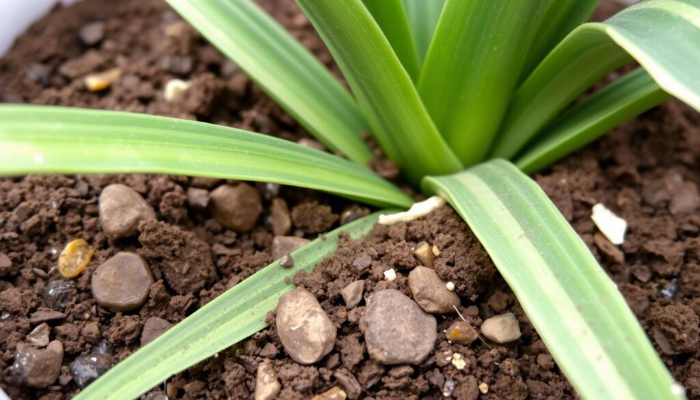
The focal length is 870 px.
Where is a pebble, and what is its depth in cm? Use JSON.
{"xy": [303, 327], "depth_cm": 25.2}
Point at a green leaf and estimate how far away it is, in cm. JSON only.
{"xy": [592, 120], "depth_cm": 28.5}
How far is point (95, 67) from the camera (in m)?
0.34
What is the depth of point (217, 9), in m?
0.29
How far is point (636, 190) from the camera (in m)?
0.31
